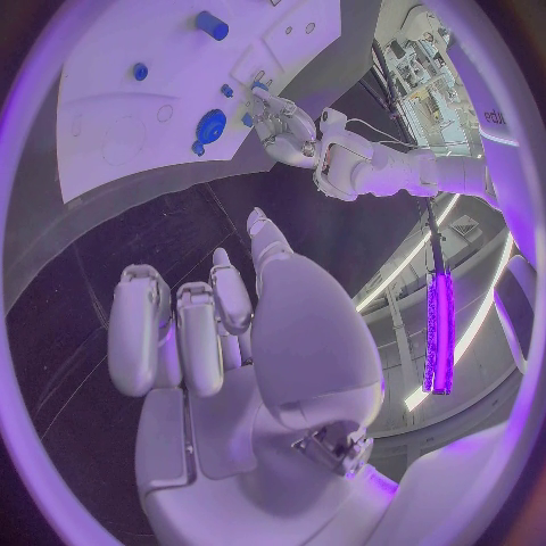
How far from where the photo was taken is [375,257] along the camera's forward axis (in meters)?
1.135

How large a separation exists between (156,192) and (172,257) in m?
0.521

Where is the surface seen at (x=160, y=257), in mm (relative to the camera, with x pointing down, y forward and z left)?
(-62, 666, 541)

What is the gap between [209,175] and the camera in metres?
0.387

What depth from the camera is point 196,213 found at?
0.776 meters

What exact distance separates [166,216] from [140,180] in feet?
1.853

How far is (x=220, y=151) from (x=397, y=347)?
3124 millimetres

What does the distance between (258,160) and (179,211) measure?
46.7 centimetres

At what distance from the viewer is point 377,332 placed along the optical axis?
231.3cm

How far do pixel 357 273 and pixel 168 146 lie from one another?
1.367m

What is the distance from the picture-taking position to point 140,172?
0.594 feet

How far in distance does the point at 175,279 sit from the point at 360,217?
126.0 cm

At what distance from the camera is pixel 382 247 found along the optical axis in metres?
1.104

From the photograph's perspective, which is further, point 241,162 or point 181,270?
point 181,270

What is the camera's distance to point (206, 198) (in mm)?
809

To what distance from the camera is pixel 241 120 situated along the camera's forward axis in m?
0.278

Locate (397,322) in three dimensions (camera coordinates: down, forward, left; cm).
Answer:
(64.4, 190.7, -210.2)

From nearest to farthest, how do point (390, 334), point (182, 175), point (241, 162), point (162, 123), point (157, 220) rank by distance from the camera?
point (162, 123) → point (182, 175) → point (241, 162) → point (157, 220) → point (390, 334)

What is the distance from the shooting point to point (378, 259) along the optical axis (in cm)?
114.3

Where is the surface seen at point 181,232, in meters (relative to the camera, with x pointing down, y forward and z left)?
(-0.171, 0.729, 0.457)

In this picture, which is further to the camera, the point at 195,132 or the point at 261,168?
the point at 261,168

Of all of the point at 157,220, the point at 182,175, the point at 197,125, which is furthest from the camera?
the point at 157,220

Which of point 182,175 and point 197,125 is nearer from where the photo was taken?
point 197,125
